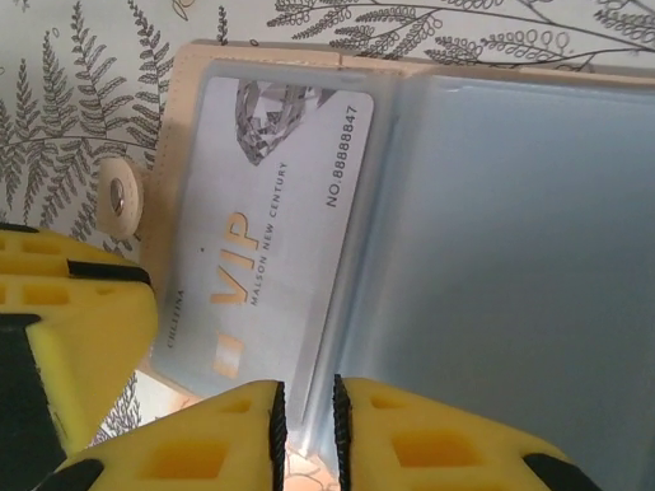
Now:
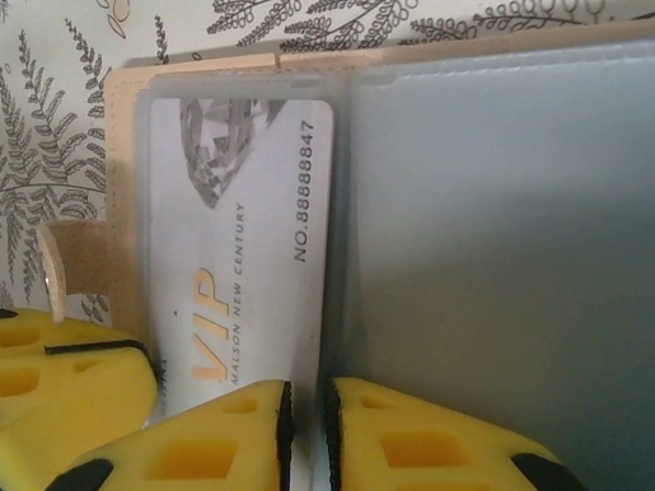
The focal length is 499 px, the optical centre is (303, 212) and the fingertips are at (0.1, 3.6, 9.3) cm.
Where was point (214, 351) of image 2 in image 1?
[237, 279]
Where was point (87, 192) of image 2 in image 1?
[126, 146]
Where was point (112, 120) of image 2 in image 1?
[177, 85]
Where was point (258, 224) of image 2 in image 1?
[297, 179]
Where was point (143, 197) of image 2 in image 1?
[189, 153]
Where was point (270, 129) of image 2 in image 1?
[319, 109]
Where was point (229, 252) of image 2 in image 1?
[266, 199]
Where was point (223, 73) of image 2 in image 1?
[288, 63]
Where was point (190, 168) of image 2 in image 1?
[239, 133]
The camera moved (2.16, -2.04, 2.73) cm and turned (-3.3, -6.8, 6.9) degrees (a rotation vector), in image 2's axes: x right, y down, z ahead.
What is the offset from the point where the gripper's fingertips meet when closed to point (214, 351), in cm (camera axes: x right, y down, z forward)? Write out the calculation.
In image 1: (237, 279)
Lens distortion: small
With the camera's turn undone = (237, 279) rotated by (3.3, 6.8, -6.9) degrees = (303, 253)
Disparity in y = 253 - 351 = -98 px
Pixels from centre = 253 - 212 = 41 px
Depth = (focal length × move down - pixels from centre × move ahead) / disparity = (499 × (-2.04) - 41 × 2.73) / (-98) = (-1017.96 - 111.93) / (-98) = -1129.89 / (-98) = 11.5 cm
Right of the camera = (x - centre x) × depth / focal length = (214 - 303) × 11.5 / 499 = -2.1 cm
Down from the camera = (y - centre y) × depth / focal length = (351 - 212) × 11.5 / 499 = 3.2 cm
From the fingertips = (right, down, depth) - fingertips = (-2.1, 3.2, 11.5) - (0.1, 3.6, 9.3) = (-2.2, -0.4, 2.2) cm
Between the fingers? no
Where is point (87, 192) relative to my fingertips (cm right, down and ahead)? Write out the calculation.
In image 1: (126, 146)
Lens distortion: small
With the camera's turn undone = (126, 146) rotated by (3.3, 6.8, -6.9) degrees = (181, 137)
Disparity in x = 181 - 87 = 94 px
Pixels from centre = 181 - 303 = -122 px
Depth = (focal length × move right - pixels from centre × move ahead) / disparity = (499 × 2.16 - (-122) × 2.73) / 94 = (1077.84 - (-333.06)) / 94 = 1410.9 / 94 = 15.0 cm
Right of the camera = (x - centre x) × depth / focal length = (87 - 303) × 15.0 / 499 = -6.5 cm
Down from the camera = (y - centre y) × depth / focal length = (192 - 212) × 15.0 / 499 = -0.6 cm
From the fingertips = (right, down, depth) - fingertips = (-6.5, -0.6, 15.0) - (0.1, 3.6, 9.3) = (-6.6, -4.2, 5.7) cm
Between the fingers? no
